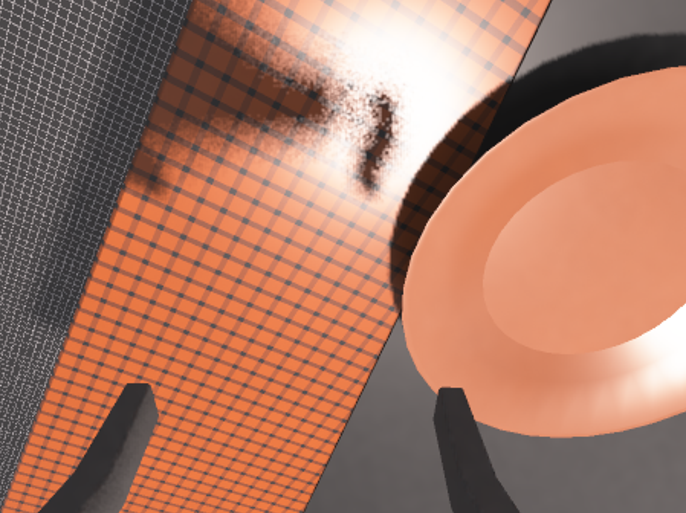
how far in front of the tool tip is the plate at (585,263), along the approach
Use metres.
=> Approximately 0.093 m.
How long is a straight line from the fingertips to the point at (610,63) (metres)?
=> Approximately 0.163 m.
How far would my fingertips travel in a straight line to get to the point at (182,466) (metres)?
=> Approximately 0.209 m.
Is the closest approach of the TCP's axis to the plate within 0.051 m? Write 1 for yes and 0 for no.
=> 0
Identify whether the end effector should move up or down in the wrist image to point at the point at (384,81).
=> Up.
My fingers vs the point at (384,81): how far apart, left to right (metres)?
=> 0.028 m right.
